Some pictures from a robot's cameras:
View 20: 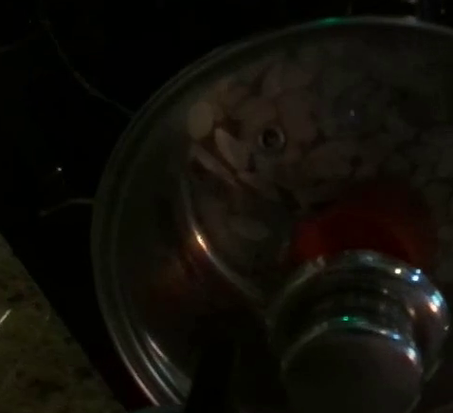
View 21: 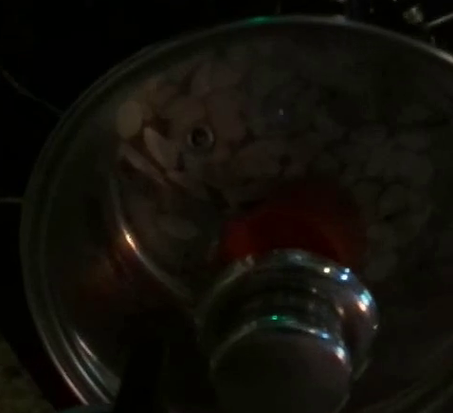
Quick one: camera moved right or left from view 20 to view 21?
right

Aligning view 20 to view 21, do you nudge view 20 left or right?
left

